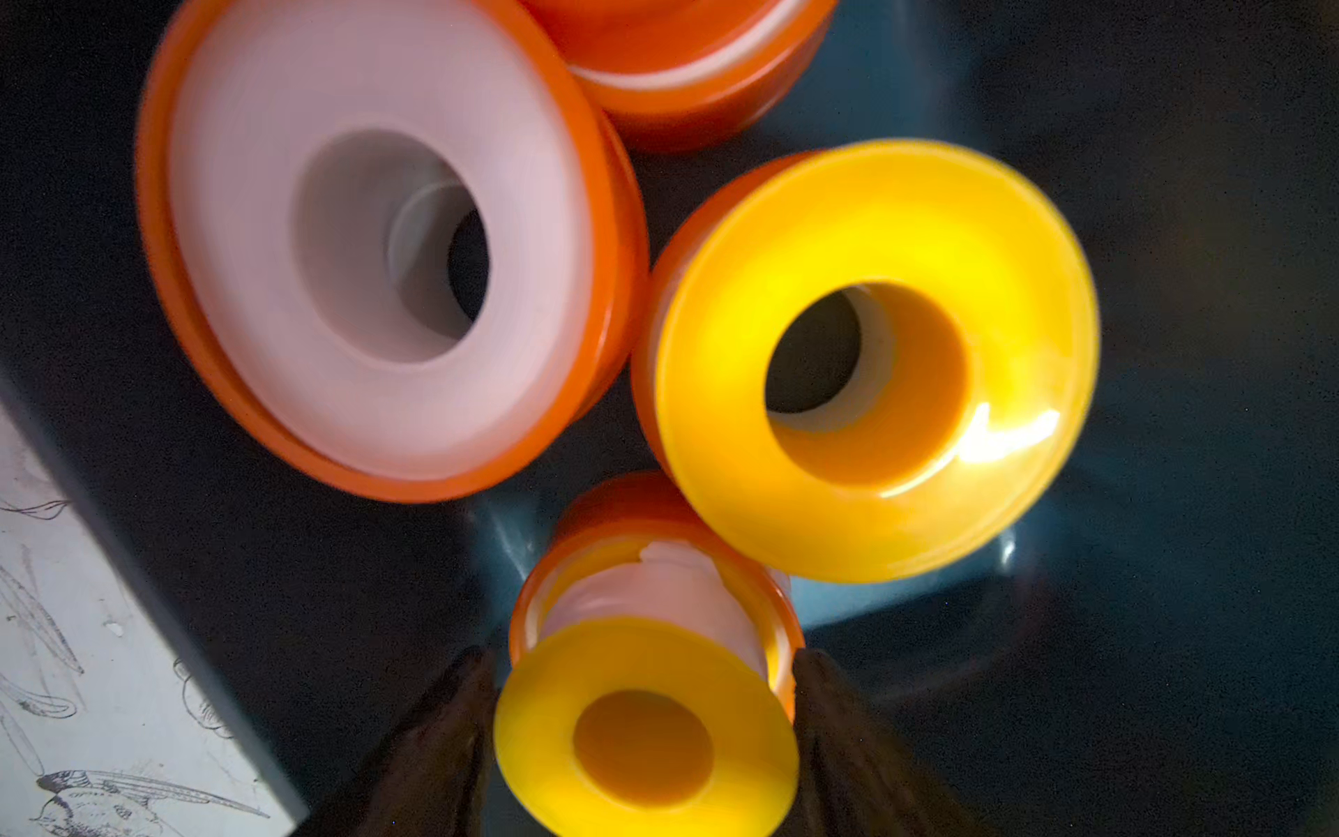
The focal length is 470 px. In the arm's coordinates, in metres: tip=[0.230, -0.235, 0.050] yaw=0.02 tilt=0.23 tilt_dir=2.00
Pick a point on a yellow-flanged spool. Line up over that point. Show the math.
Yellow-flanged spool: pixel (645, 733)
Spot straight below the gripper: (648, 676)
Error right in the image ≈ 0.000 m
Error up in the image ≈ -0.008 m
Image right, in the arm's axes = (cos(yaw), sin(yaw)) = (cos(0.02), sin(0.02)) = (1.000, 0.020)
Image up, in the arm's axes = (-sin(yaw), cos(yaw)) = (-0.020, 1.000)
Move = error right * image right + error up * image up = 0.000 * (1.000, 0.020) + (-0.008) * (-0.020, 1.000) = (0.000, -0.008) m
Target = tip + move = (0.230, -0.235) + (0.000, -0.008) = (0.230, -0.243) m
Distance to move = sqrt(0.000^2 + (-0.008)^2) = 0.008 m
Lined up already (within 0.02 m)? 0.008 < 0.02, so yes
